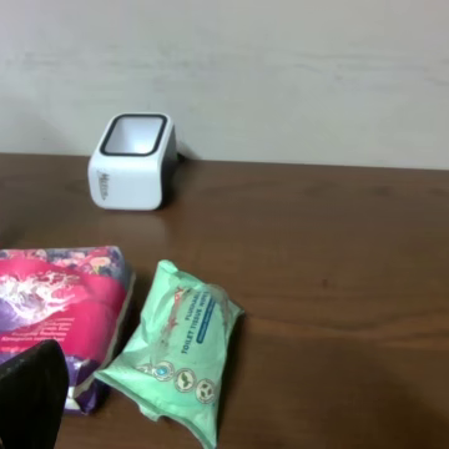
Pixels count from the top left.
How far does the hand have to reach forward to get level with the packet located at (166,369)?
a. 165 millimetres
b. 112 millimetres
b
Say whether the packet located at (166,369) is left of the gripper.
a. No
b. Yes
b
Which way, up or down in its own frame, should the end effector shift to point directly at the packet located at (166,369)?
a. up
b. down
b
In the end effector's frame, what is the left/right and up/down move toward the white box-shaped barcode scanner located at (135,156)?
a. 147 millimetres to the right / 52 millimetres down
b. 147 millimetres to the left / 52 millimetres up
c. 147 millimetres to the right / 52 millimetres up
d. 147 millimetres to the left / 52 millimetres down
d
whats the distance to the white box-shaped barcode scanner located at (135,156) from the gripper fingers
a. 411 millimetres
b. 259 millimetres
a
